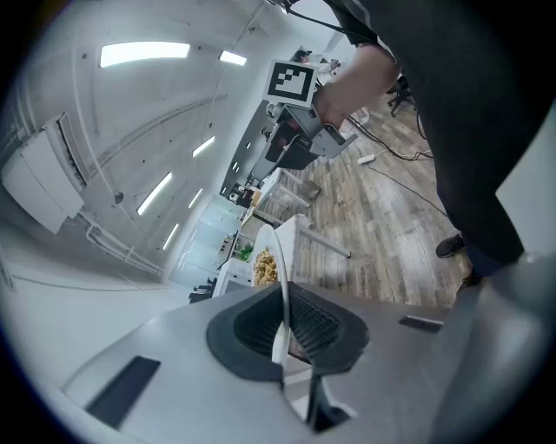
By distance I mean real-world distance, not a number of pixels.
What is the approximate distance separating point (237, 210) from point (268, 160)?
246.18 inches

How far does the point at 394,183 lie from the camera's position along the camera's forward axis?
102.5cm

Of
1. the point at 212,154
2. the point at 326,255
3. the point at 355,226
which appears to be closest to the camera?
the point at 355,226

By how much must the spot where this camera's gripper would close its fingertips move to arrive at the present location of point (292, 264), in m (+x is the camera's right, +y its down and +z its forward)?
(0.060, 0.190, 0.578)

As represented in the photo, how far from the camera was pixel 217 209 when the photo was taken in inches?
227.85

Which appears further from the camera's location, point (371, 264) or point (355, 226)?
point (355, 226)

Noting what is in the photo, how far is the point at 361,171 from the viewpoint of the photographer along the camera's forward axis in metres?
1.486

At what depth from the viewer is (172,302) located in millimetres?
2055

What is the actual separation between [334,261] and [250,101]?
5.093m

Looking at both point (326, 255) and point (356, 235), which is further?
point (326, 255)

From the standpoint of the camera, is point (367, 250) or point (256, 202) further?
point (256, 202)

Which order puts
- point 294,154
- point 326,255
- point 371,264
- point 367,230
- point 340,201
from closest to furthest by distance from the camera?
point 294,154, point 371,264, point 367,230, point 326,255, point 340,201

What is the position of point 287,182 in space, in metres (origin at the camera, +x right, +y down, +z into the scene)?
(0.233, -1.070, 3.604)

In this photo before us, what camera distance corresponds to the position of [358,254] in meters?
1.100

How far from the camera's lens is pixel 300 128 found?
0.172 metres

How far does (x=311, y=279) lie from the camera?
145.3 centimetres

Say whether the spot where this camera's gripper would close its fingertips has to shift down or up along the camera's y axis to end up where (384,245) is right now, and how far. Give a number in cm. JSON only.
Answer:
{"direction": "down", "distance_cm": 16.2}

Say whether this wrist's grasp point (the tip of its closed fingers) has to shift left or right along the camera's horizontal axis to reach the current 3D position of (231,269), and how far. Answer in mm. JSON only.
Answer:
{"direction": "left", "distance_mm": 318}

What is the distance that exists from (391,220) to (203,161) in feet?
20.023

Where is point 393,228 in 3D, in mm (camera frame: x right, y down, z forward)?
(964, 70, 900)

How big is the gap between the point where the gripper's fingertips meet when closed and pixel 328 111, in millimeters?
229

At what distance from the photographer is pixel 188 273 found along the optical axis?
15.965 ft

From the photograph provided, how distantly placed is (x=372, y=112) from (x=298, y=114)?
290.1 centimetres

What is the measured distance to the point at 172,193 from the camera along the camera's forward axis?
4.505 m

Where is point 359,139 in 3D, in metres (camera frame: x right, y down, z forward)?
(1.310, -1.344, 1.762)

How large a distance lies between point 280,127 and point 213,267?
661.0cm

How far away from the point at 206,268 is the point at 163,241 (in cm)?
222.1
